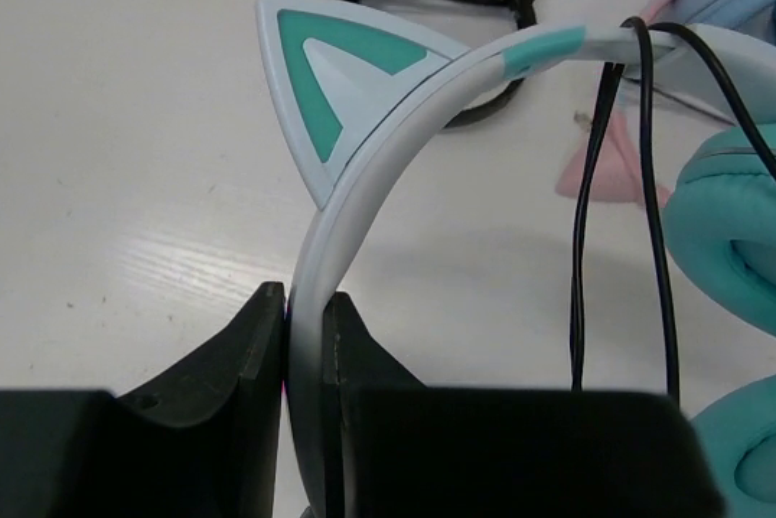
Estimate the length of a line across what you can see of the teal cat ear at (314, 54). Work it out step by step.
Actual size ≈ 4.0 cm
Opposite edges: (258, 2), (382, 117)
Size in pixels = √((382 − 258)² + (117 − 2)²) = 169 px
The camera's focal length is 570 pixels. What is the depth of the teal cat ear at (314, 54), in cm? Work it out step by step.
Distance = focal length × actual size / size in pixels = 570 × 4.0 / 169 = 13.5 cm
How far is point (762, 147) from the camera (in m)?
0.140
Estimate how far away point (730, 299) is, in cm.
17.7
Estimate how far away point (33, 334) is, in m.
0.403
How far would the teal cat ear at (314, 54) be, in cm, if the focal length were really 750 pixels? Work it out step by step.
Distance = focal length × actual size / size in pixels = 750 × 4.0 / 169 = 17.8 cm
